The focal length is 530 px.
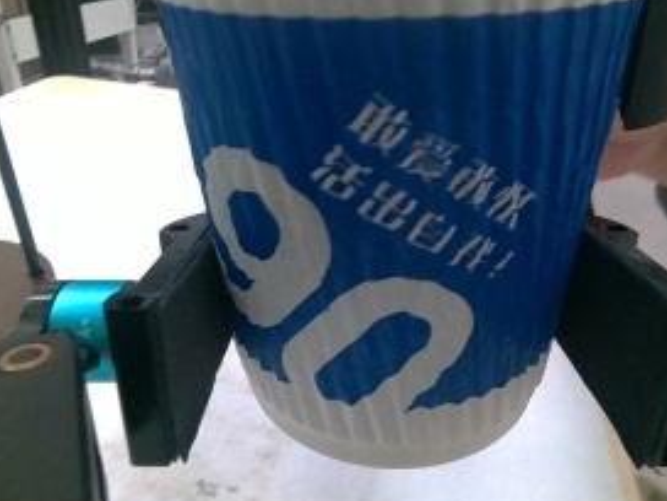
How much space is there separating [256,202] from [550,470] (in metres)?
0.208

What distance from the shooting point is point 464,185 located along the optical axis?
0.065m

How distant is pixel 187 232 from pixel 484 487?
0.179m

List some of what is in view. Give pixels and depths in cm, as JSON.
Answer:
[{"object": "cup", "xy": [400, 195], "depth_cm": 6.5}]

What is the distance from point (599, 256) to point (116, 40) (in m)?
3.058

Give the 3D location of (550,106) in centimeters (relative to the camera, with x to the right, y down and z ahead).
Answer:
(3.1, -2.0, 7.5)

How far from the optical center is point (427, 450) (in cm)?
8.6

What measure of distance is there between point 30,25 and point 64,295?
237.8cm

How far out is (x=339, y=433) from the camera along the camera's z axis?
8.6cm

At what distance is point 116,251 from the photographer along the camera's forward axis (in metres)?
0.333

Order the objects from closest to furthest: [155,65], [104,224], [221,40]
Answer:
[221,40], [104,224], [155,65]

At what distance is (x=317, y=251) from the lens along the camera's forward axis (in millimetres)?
71

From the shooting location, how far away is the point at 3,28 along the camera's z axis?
1920mm

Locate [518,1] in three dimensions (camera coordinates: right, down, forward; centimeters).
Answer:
(2.3, -3.1, 6.5)

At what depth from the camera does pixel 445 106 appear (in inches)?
2.48

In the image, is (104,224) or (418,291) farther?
(104,224)

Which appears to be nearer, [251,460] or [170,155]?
[251,460]

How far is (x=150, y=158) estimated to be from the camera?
44.9 cm
